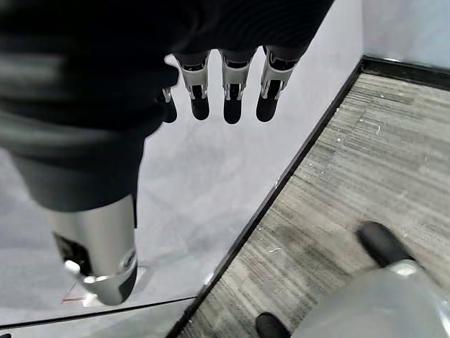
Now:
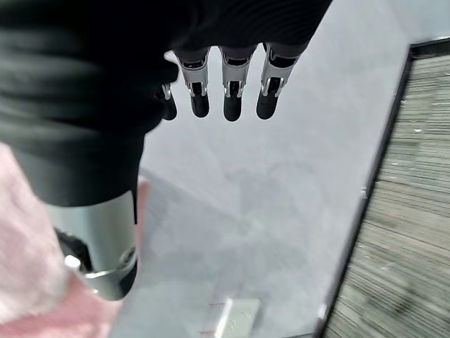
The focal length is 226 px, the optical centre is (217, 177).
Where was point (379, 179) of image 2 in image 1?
[294, 174]
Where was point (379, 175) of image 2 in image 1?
[295, 171]
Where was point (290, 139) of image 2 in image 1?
hidden
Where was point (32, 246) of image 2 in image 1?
out of view
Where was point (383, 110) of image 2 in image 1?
[319, 111]
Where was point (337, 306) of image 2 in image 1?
[223, 276]
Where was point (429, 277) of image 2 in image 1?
[303, 266]
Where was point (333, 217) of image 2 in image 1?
[244, 199]
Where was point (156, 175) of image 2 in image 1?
hidden
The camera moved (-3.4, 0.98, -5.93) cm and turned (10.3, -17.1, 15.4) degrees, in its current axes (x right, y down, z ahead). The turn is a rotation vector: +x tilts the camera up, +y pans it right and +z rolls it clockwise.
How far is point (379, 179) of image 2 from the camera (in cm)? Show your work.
In image 1: (294, 174)
Lens distortion: small
Corrected for the turn = (294, 174) rotated by (-10.3, 17.1, -15.4) degrees = (382, 183)
Disparity in y = 183 - 179 = 4 px, too small to triangulate
Depth: about 66.6 cm
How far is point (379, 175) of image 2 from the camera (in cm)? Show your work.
In image 1: (295, 171)
Lens distortion: small
Corrected for the turn = (295, 171) rotated by (-10.3, 17.1, -15.4) degrees = (382, 180)
Disparity in y = 180 - 175 = 5 px, too small to triangulate
Depth: about 65.8 cm
